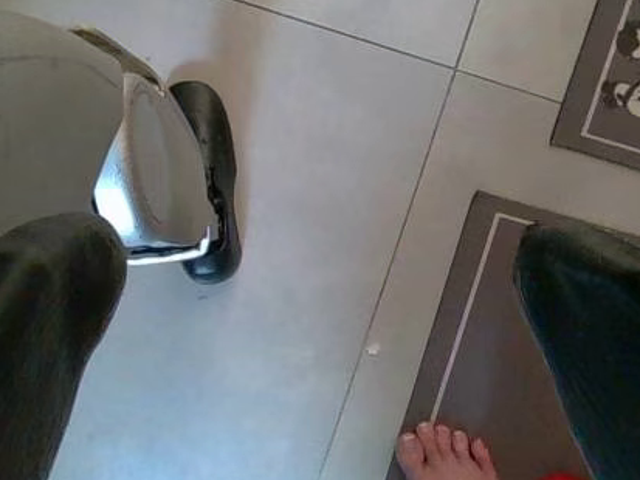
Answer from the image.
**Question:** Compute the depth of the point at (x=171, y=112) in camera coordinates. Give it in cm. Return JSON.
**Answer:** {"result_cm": 33.2}

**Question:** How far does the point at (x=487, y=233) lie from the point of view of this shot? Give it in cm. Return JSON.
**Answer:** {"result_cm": 62.3}

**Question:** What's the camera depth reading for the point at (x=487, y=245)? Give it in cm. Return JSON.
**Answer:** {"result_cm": 62.5}

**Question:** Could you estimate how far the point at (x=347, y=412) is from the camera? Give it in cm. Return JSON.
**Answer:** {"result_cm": 65.9}

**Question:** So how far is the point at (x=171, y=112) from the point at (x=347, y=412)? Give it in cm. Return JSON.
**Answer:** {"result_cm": 42.1}

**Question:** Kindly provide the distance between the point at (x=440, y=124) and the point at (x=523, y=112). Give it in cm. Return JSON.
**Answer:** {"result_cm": 7.9}

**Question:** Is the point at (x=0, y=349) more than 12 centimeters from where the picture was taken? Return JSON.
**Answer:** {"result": false}

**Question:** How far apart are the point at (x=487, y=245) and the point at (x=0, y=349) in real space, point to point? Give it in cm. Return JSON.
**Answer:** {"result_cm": 59.5}

